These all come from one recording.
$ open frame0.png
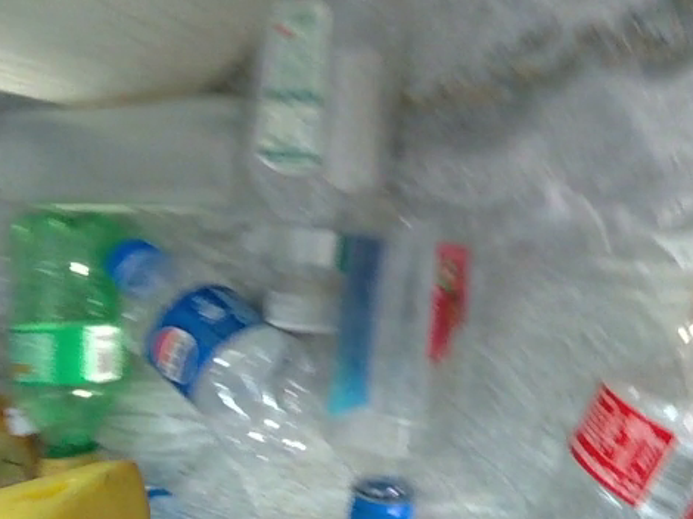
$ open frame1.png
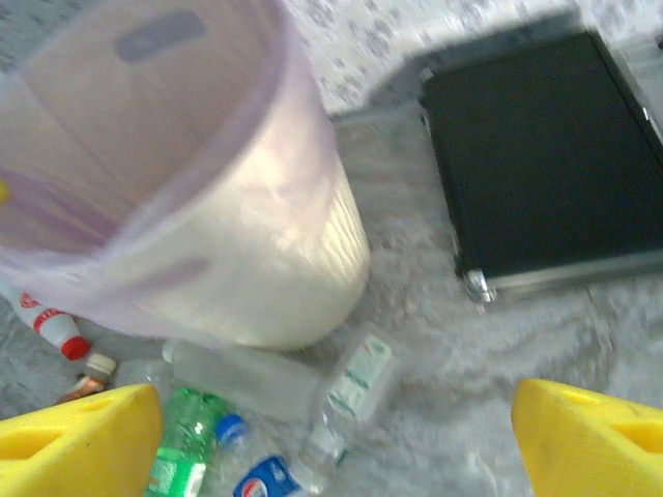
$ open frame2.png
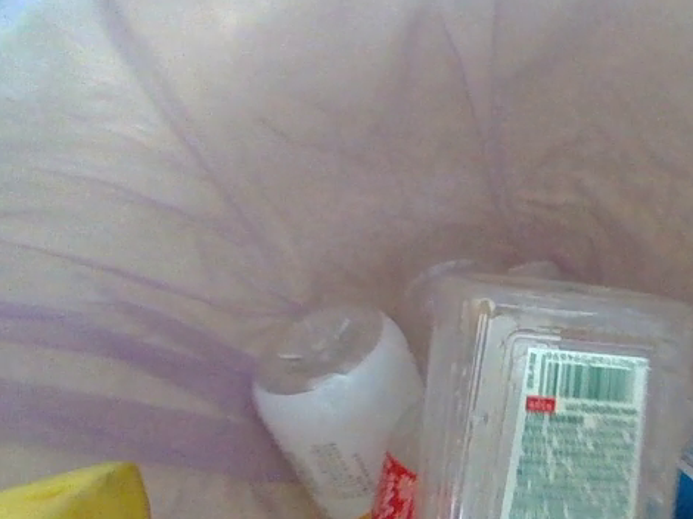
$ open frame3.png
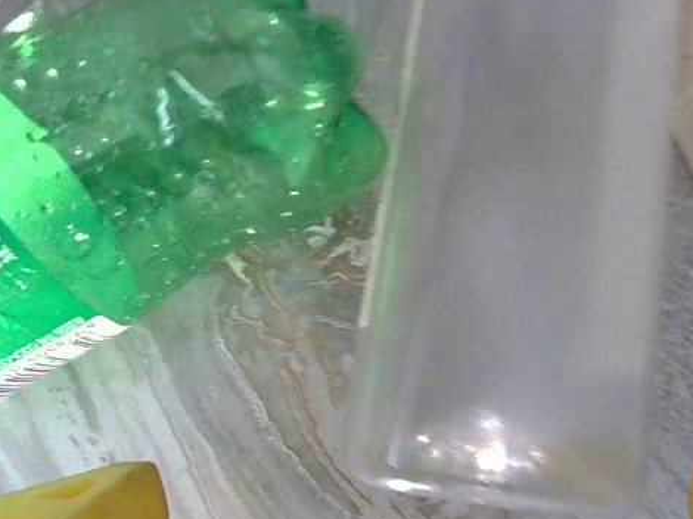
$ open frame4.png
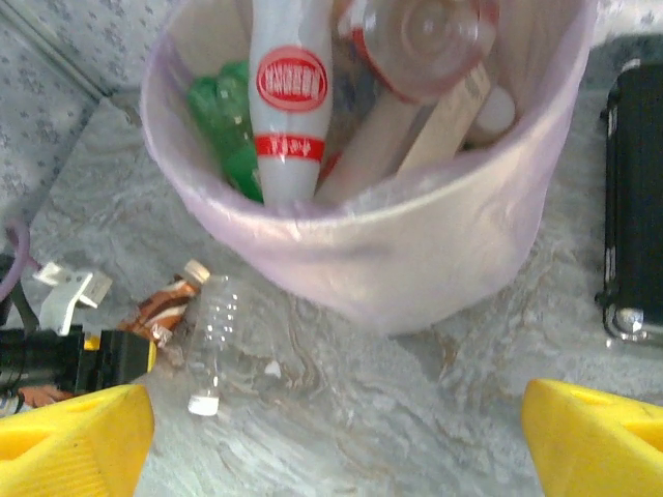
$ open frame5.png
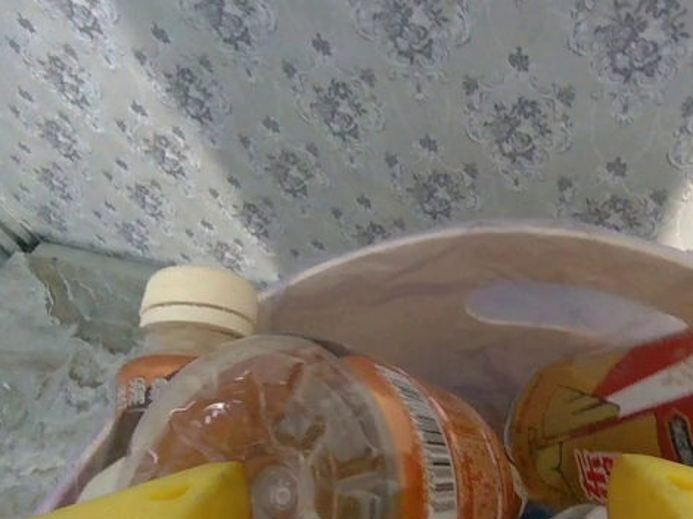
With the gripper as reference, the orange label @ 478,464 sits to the right.
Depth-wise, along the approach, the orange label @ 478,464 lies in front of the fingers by 1.1 in.
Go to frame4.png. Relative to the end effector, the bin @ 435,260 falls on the right.
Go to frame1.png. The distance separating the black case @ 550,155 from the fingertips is 16.3 in.
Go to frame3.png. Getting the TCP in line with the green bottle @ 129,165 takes 2.0 in to the left and 1.8 in up.
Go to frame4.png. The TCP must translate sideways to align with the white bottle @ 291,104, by 1.0 in to the left.
